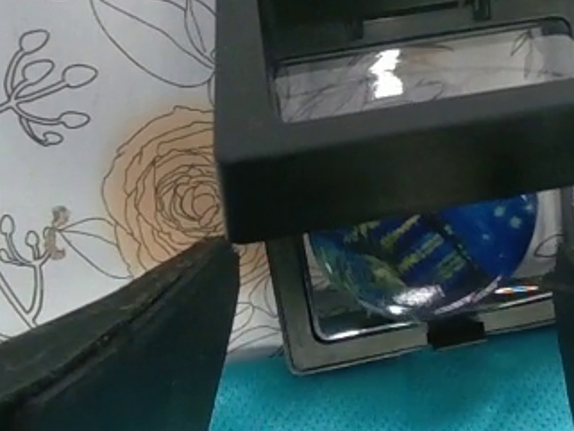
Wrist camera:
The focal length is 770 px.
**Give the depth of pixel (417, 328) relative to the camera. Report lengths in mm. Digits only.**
160

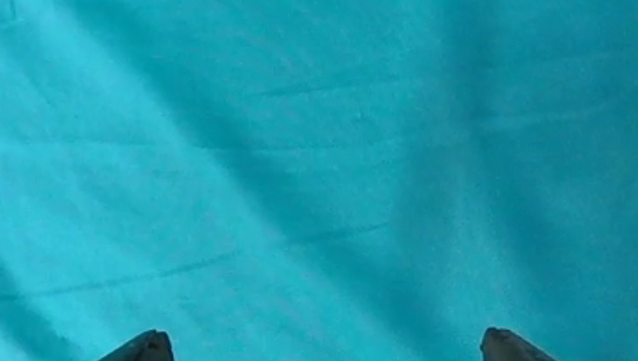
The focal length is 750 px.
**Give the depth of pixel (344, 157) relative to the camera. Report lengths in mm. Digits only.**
298

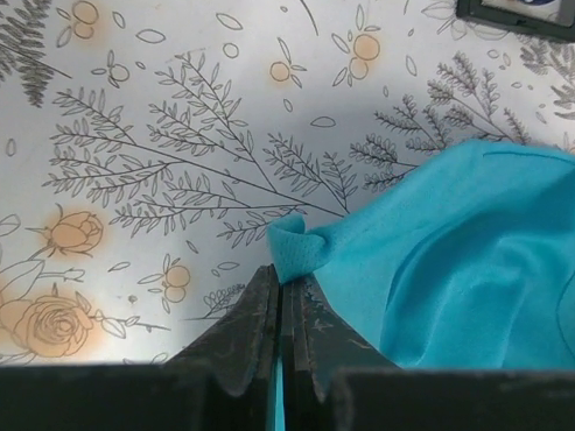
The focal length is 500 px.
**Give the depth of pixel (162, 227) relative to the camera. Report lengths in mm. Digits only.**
209

